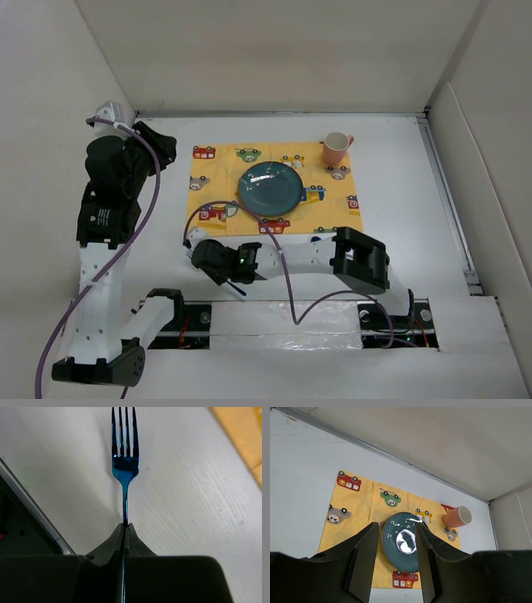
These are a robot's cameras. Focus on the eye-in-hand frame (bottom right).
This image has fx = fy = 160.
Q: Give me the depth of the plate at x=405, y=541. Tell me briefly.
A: Somewhere near 573 mm.
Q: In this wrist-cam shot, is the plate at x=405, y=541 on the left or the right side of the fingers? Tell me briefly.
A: From what I can see, right.
